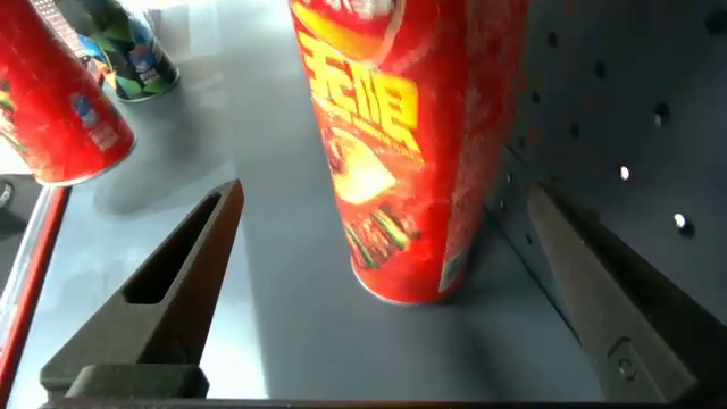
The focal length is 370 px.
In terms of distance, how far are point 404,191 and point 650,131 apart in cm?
8.0

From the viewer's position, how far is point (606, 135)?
13.4cm

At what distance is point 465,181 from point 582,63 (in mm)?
62

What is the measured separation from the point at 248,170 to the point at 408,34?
0.238 metres

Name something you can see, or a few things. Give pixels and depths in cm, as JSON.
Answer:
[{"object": "green can", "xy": [130, 51], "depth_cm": 34.2}, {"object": "shelf", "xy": [251, 125], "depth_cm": 33.7}, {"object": "big can", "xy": [63, 102], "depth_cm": 22.6}]

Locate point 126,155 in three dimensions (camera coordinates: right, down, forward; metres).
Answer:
(-0.169, -0.035, 0.265)

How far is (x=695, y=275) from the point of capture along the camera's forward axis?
117mm

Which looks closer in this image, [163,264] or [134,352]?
[134,352]

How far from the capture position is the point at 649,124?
116 mm

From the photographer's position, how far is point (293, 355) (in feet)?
0.696

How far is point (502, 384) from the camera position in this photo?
189mm

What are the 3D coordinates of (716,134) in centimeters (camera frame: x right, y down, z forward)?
(9.5, -1.9, 9.9)

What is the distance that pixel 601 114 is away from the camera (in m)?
0.133

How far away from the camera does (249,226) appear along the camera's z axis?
0.268 m

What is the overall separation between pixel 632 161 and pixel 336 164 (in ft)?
0.343

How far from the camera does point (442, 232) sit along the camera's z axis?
150 mm

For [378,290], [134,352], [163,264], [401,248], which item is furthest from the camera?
[378,290]

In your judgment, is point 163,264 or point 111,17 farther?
point 111,17
